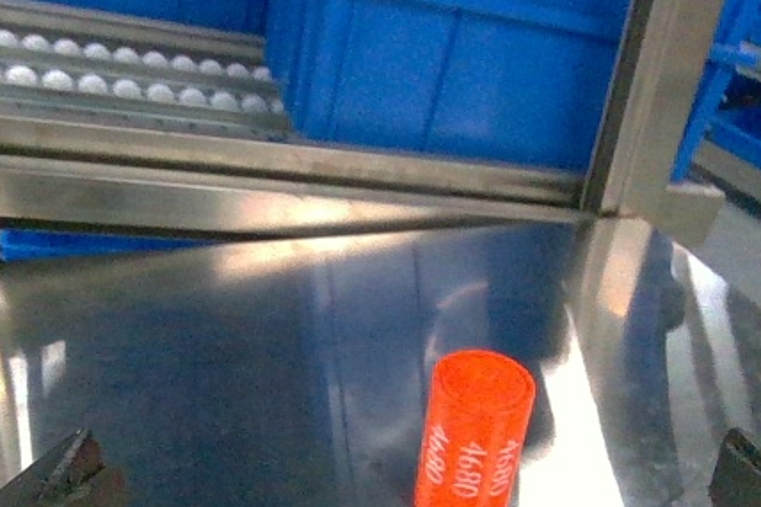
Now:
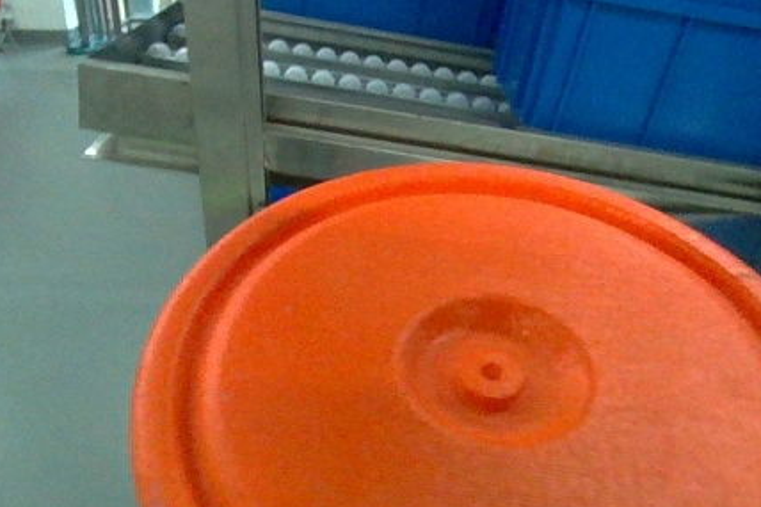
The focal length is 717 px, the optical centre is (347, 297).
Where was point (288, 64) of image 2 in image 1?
[14, 63]
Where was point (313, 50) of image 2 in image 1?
[50, 43]
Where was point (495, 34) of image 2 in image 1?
[265, 20]
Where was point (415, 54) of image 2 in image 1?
[176, 44]
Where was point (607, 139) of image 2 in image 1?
[388, 145]
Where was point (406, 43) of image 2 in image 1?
[165, 31]
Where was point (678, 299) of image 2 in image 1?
moved
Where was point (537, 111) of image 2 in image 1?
[310, 115]
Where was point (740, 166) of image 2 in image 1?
[526, 168]
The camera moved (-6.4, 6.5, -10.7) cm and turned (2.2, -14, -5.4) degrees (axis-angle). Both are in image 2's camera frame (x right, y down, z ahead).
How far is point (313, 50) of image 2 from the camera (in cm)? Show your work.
Match in image 1: (50, 43)
Lens distortion: small
With the camera's turn undone = (50, 43) rotated by (-2.2, 14, 5.4) degrees = (263, 71)
Disparity in x = 263 − 313 = -50 px
Pixels from centre = 263 − 347 = -84 px
Depth = (focal length × move right − pixels from centre × move ahead) ÷ disparity = (717 × (-6.4) − (-84) × (-10.7)) ÷ (-50) = (-4588.8 − 898.8) ÷ (-50) = -5487.6 ÷ (-50) = 109.8 cm
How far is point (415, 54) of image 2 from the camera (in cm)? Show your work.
Match in image 1: (176, 44)
Lens distortion: small
With the camera's turn undone = (176, 44) rotated by (-2.2, 14, 5.4) degrees = (377, 74)
Disparity in x = 377 − 415 = -38 px
Pixels from centre = 377 − 347 = 30 px
Depth = (focal length × move right − pixels from centre × move ahead) ÷ disparity = (717 × (-6.4) − 30 × (-10.7)) ÷ (-38) = (-4588.8 − (-321)) ÷ (-38) = -4267.8 ÷ (-38) = 112.3 cm
